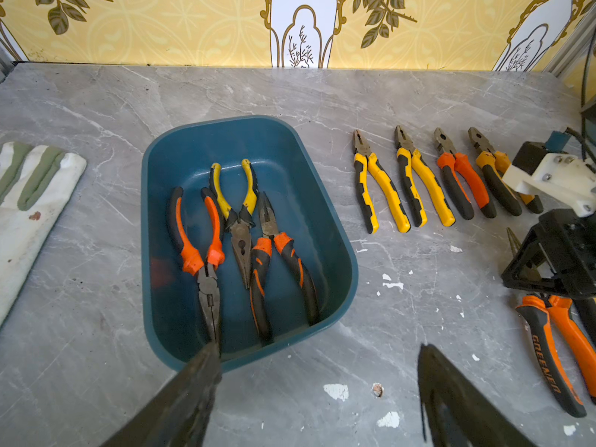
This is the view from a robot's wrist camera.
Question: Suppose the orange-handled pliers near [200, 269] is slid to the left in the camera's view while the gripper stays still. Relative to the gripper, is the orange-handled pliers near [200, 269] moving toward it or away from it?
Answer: away from it

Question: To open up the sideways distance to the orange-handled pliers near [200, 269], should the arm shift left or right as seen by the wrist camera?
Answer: right

